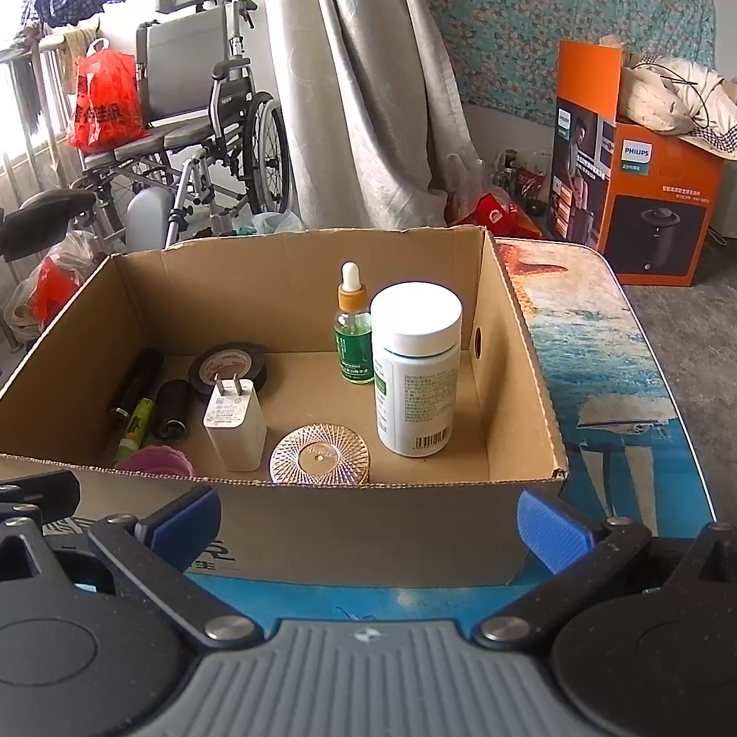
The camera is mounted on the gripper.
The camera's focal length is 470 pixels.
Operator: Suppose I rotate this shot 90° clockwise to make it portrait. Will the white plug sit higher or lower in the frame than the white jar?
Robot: higher
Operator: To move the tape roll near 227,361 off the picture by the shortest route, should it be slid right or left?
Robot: left
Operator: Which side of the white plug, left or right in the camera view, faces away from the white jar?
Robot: left
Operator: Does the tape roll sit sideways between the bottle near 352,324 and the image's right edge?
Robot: no
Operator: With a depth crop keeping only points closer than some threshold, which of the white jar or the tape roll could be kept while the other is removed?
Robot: the white jar
